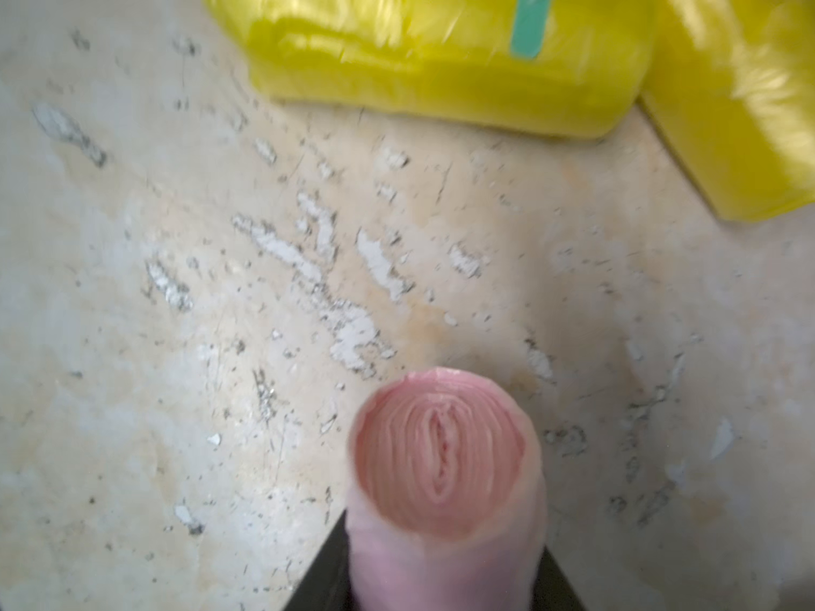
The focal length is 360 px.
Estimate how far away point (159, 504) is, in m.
0.136
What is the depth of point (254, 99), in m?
0.141
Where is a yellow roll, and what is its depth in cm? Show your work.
Position in the image: (419, 57)
Edges: (250, 68), (646, 68)
Apparent size = 646 - 250 = 396 px
Actual size ≈ 12.8 cm
Distance from the camera = focal length * actual size / apparent size = 360 * 12.8 / 396 = 11.6 cm
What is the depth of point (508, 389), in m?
0.158
